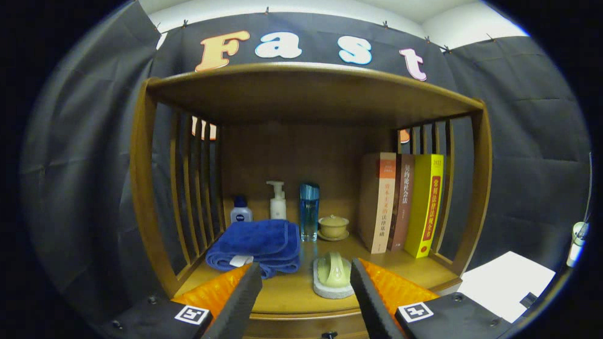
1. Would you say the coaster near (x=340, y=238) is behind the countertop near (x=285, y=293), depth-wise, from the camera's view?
Yes.
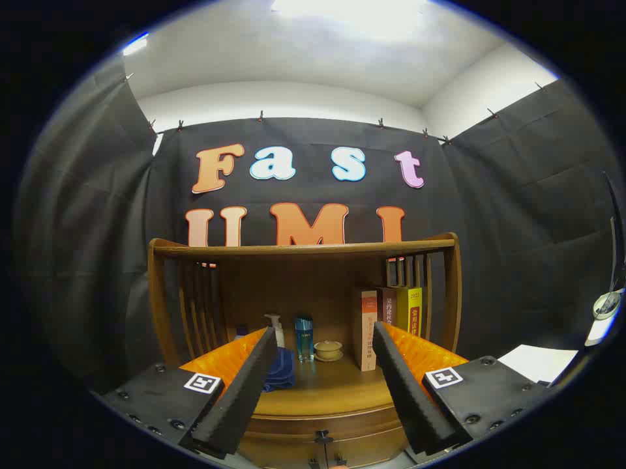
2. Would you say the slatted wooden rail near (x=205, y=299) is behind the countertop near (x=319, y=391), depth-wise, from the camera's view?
Yes.
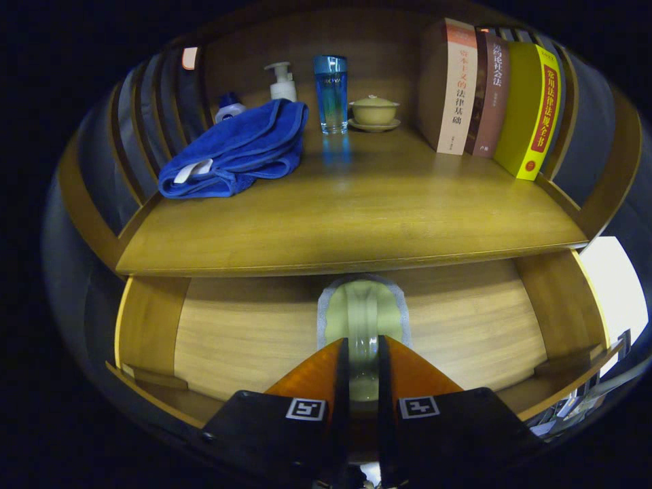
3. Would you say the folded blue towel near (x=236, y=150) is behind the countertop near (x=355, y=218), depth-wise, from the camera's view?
Yes.
